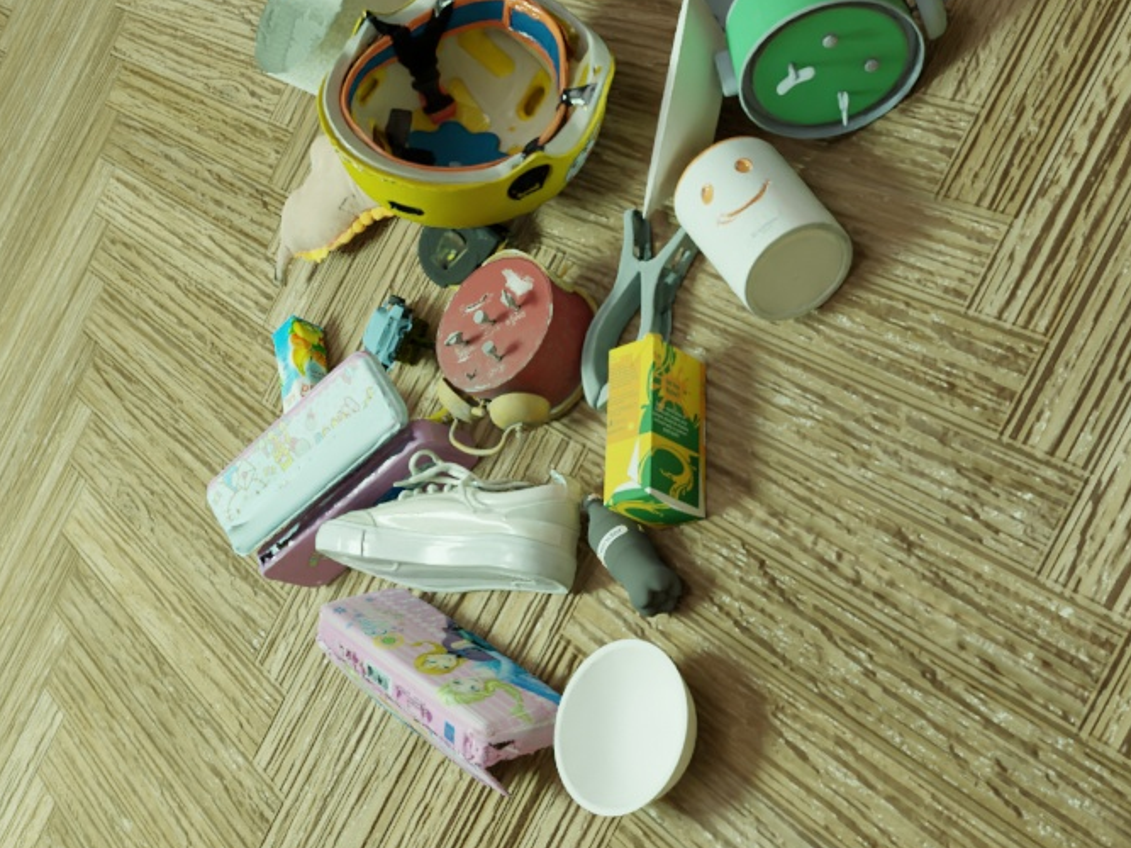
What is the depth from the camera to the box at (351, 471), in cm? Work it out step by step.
Opposite edges: (235, 553), (404, 403)
Actual size across the view: about 18.2 cm
Size in pixels = sqrt((404 - 235)^2 + (553 - 403)^2) = 226 px
Focal length: about 1560 px
Distance from the camera = focal length * actual size / size in pixels = 1560 * 18.2 / 226 = 125.6 cm
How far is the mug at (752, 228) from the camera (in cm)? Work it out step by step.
Opposite edges: (698, 153), (824, 302)
Actual size across the view: about 13.0 cm
Size in pixels = sqrt((824 - 698)^2 + (302 - 153)^2) = 195 px
Distance from the camera = focal length * actual size / size in pixels = 1560 * 13.0 / 195 = 104.0 cm
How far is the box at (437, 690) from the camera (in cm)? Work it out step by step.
Opposite edges: (332, 600), (535, 753)
Actual size across the view: about 18.4 cm
Size in pixels = sqrt((535 - 332)^2 + (753 - 600)^2) = 254 px
Distance from the camera = focal length * actual size / size in pixels = 1560 * 18.4 / 254 = 113.0 cm
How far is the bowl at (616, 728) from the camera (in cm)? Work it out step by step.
Opposite edges: (627, 638), (626, 815)
Actual size across the view: about 11.3 cm
Size in pixels = sqrt((627 - 626)^2 + (815 - 638)^2) = 177 px
Distance from the camera = focal length * actual size / size in pixels = 1560 * 11.3 / 177 = 99.6 cm
